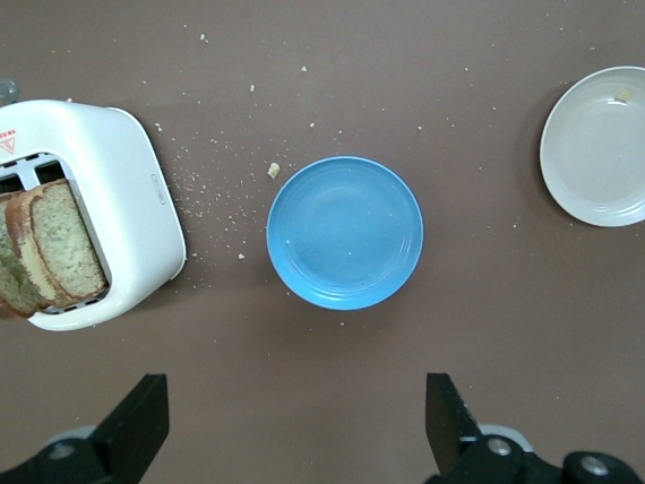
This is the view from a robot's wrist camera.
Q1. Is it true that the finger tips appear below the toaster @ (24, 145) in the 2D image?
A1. yes

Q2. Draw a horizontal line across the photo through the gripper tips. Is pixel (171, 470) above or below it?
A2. below

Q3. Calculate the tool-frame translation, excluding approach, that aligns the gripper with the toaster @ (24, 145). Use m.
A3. left 0.266, up 0.107

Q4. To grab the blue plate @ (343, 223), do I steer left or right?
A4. right

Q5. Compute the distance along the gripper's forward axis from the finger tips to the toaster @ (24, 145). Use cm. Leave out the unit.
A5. 24.3

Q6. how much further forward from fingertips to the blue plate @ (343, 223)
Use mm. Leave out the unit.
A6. 409

